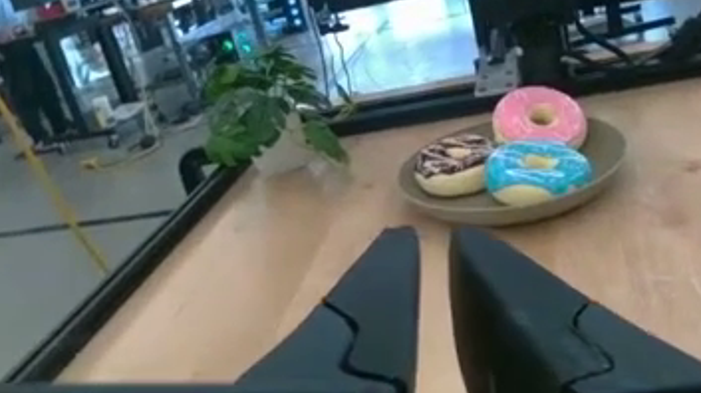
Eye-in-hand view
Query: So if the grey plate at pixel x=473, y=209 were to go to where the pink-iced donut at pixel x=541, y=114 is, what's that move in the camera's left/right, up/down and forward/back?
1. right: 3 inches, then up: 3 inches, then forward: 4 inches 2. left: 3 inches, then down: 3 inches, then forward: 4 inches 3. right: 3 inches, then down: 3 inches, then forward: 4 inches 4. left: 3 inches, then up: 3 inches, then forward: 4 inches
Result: 1
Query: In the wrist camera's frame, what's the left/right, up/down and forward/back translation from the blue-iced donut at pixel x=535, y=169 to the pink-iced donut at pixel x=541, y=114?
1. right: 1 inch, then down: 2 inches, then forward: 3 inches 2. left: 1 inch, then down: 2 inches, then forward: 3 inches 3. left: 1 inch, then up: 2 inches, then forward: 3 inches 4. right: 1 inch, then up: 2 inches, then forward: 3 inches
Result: 4
